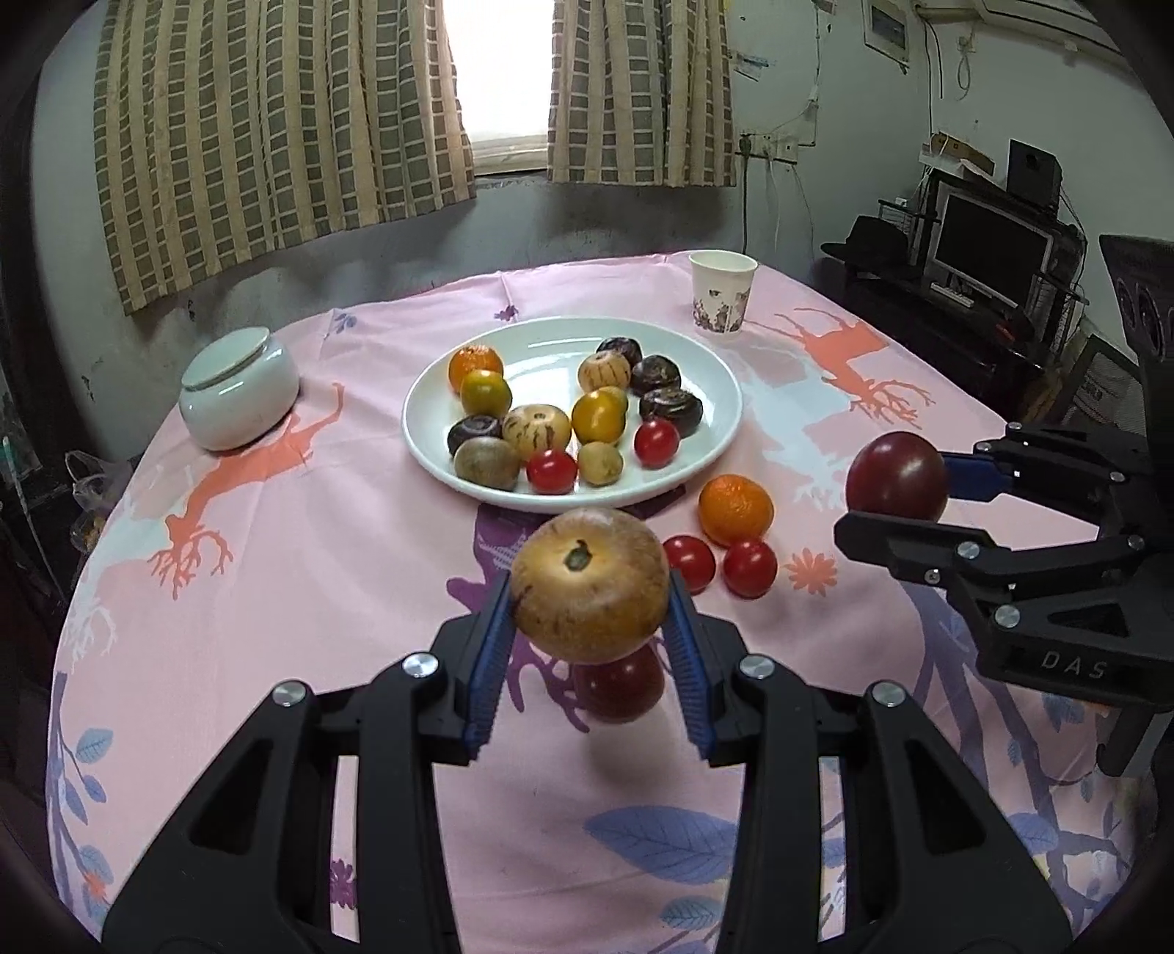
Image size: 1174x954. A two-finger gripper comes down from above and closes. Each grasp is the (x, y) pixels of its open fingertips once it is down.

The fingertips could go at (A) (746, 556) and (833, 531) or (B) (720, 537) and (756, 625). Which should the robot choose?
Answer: B

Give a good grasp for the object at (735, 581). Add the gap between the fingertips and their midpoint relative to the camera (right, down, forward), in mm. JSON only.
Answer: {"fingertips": [[704, 558], [788, 594]], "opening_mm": 52, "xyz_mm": [87, 60, 228]}

